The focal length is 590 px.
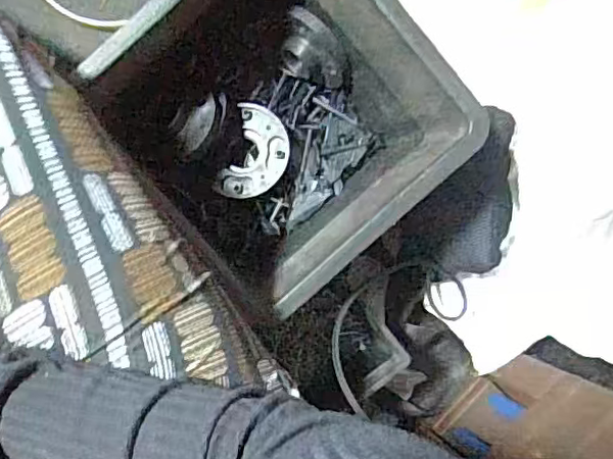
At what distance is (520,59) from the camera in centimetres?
72.7

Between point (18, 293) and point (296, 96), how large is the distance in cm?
41.8

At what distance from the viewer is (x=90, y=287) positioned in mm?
338

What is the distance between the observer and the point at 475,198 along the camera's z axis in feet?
2.198

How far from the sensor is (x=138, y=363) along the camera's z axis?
34.6cm

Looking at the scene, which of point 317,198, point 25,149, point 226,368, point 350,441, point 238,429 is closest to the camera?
point 350,441

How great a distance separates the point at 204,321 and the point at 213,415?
93 mm

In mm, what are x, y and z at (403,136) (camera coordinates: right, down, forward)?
(92, -91, 635)

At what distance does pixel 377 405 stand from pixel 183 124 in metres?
0.429

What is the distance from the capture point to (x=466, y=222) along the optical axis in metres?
0.678

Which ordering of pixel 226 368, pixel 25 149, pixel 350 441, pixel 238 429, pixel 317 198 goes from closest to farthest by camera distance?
pixel 350 441, pixel 238 429, pixel 25 149, pixel 226 368, pixel 317 198

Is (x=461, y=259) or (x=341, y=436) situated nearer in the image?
(x=341, y=436)

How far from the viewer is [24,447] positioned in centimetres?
30.4

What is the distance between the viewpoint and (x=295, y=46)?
0.613m

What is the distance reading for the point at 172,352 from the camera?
1.165 ft

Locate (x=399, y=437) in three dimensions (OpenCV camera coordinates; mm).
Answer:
(40, 93, 265)

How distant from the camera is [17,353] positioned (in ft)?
1.055

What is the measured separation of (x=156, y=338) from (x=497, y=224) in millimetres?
434

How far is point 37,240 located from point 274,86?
38.8 centimetres

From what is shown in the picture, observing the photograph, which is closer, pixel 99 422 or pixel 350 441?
pixel 350 441

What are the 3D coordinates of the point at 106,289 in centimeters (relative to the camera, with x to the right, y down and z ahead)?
(-12.1, 3.6, 34.2)

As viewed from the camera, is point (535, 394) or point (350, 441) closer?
point (350, 441)

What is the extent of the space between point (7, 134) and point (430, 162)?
1.112 ft
